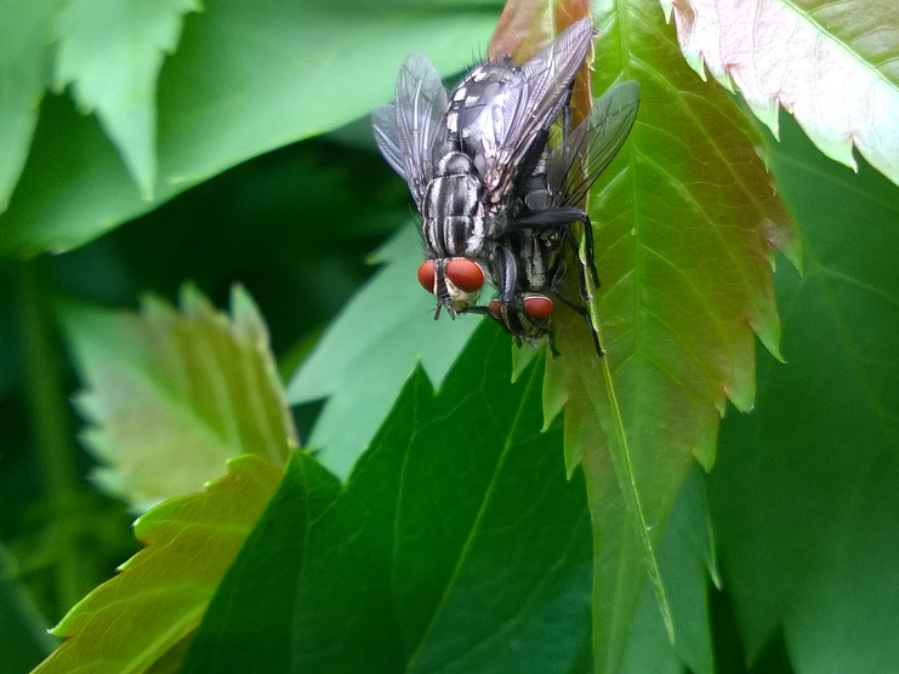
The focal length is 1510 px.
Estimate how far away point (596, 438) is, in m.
0.065
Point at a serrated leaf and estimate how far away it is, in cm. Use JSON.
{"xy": [665, 304], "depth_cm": 6.8}
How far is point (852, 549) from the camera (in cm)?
7.5
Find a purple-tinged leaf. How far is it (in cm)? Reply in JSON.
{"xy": [857, 45], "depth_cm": 6.5}
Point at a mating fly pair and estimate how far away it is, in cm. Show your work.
Location: (506, 177)
Edge pixels: (506, 60), (510, 332)
Apparent size = √((510 - 506)² + (332 - 60)²) = 272 px
True size ≈ 1.4 cm
Depth = focal length · true size / apparent size = 1510 · 1.4 / 272 = 7.8 cm
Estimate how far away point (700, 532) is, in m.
0.075
